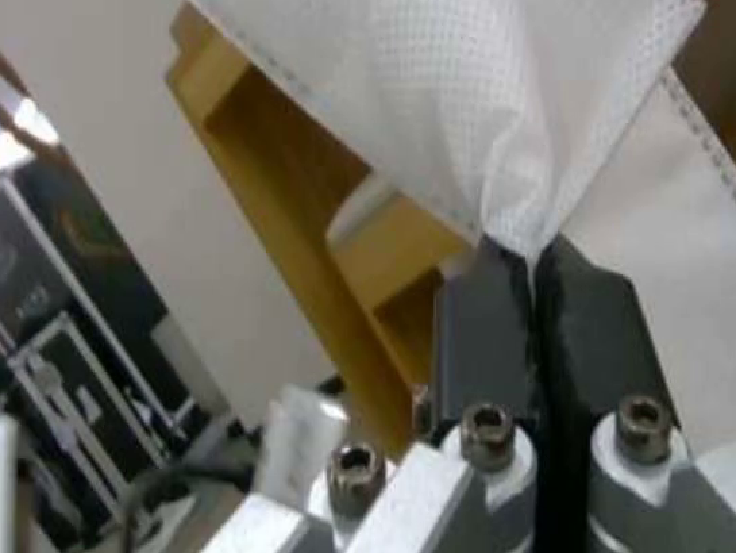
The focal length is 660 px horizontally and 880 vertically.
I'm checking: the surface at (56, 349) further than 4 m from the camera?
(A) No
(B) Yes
(A)
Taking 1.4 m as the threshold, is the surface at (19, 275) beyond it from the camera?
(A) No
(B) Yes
(B)
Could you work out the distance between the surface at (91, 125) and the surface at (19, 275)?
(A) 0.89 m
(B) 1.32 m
(A)
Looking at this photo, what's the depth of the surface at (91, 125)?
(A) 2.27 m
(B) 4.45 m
(A)
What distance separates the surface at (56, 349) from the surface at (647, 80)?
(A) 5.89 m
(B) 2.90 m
(B)
